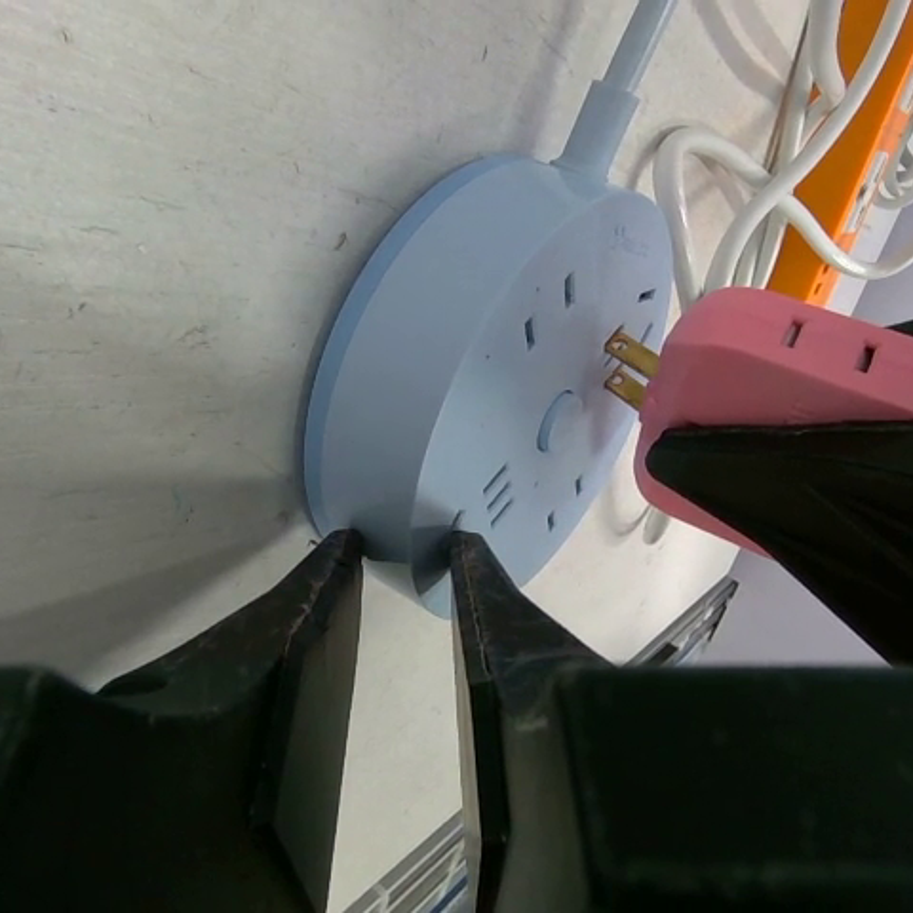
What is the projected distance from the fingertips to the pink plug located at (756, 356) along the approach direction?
18 millimetres

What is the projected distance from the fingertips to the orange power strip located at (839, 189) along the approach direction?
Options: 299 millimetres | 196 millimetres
196 millimetres

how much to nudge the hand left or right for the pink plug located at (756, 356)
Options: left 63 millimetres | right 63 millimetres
right 63 millimetres

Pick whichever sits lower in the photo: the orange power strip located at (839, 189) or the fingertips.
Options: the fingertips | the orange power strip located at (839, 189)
the fingertips

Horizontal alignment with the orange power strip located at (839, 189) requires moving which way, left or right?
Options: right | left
right

